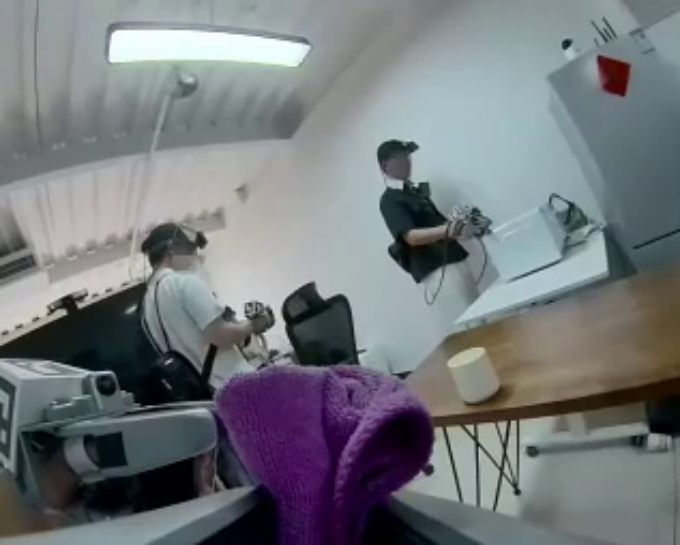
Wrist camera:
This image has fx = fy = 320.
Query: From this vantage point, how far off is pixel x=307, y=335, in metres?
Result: 1.95 m
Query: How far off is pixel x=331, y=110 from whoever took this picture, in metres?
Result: 3.21 m
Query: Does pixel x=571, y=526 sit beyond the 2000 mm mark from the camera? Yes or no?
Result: No
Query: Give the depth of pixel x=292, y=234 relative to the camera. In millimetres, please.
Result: 3966 mm
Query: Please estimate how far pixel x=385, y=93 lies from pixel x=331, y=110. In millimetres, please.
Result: 640 mm
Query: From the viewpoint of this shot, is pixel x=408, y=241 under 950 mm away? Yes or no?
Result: No
